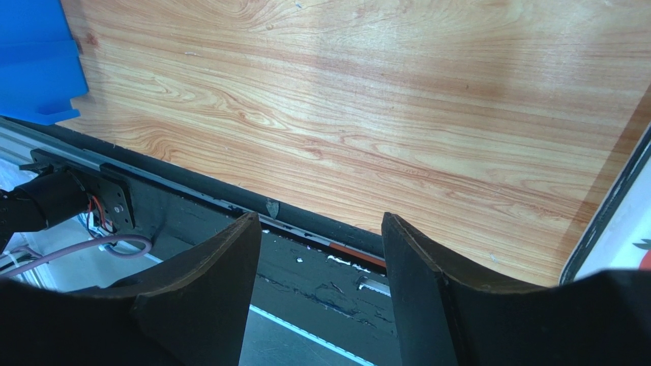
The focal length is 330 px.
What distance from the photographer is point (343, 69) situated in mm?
221

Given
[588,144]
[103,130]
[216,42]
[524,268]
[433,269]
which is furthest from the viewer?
[103,130]

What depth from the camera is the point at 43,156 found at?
45.8cm

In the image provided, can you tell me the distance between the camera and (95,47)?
0.33 meters

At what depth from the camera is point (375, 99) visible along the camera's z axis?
22.0 cm

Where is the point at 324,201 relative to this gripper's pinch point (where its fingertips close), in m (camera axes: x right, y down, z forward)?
(0.004, -0.001, 0.128)

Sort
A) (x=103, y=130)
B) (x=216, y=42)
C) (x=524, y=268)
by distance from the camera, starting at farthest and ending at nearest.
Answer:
(x=103, y=130) → (x=216, y=42) → (x=524, y=268)

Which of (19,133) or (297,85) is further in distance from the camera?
(19,133)

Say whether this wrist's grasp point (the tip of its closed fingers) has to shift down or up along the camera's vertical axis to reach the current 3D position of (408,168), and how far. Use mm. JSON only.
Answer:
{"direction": "up", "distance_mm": 27}

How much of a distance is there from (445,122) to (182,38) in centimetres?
22.0

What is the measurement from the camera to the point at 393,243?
0.402ft

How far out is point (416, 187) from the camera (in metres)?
0.23

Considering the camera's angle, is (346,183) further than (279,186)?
No

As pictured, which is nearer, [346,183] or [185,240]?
[346,183]

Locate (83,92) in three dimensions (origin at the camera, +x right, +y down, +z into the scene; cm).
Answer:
(-26.0, -9.8, 35.5)

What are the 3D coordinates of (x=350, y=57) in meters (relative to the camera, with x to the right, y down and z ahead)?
(0.019, -0.082, 0.215)

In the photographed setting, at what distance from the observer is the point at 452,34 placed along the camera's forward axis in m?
0.18

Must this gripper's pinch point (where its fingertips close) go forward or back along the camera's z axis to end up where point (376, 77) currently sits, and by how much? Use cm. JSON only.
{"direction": "forward", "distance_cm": 6.3}

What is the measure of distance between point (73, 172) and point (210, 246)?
0.44 meters

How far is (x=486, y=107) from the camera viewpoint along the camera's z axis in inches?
7.54

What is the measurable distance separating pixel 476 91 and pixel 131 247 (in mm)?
476

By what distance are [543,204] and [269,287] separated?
0.881ft

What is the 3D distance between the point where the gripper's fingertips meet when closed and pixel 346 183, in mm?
113

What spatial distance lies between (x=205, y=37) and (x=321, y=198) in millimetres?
160

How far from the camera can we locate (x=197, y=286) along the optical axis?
7.6 centimetres

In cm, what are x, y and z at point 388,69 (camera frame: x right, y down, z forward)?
(4.3, -7.1, 20.7)

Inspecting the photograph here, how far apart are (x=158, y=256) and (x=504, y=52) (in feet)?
1.47
